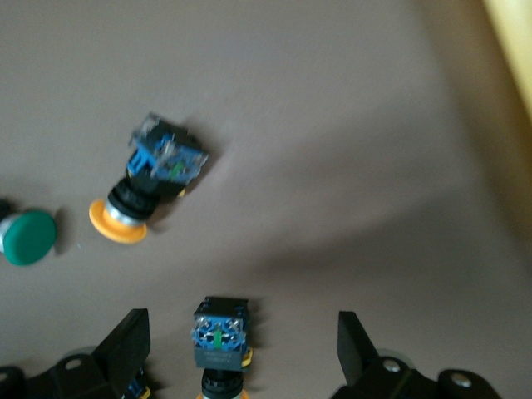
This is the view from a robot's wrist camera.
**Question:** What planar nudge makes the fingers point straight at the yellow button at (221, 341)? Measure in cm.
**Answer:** 1.9 centimeters to the left and 3.7 centimeters down

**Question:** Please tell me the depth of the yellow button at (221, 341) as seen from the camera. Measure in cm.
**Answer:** 20.9 centimeters

